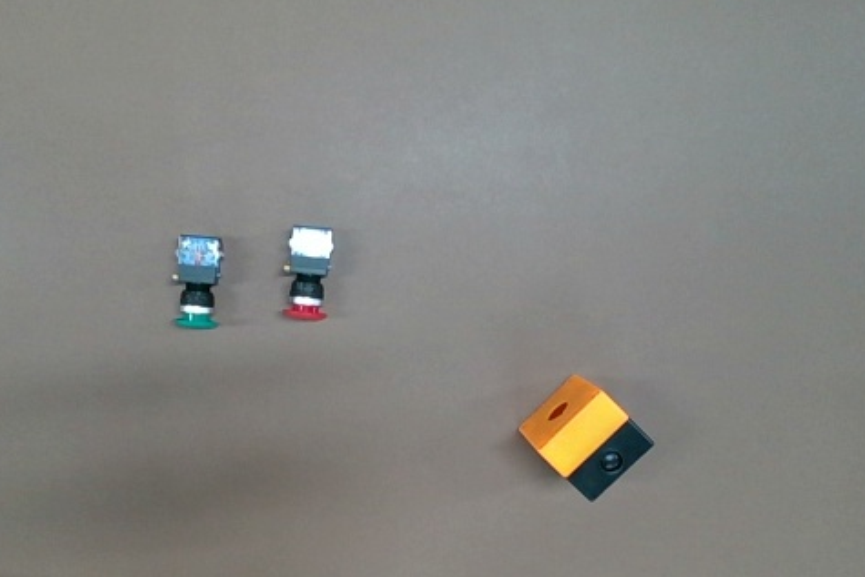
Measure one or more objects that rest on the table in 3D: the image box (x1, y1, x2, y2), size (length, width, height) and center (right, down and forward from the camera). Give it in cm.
1. orange and black block: [519, 375, 654, 501]; [7.4, 7.2, 7.8]; [12.5, 12.3, 61.9] cm

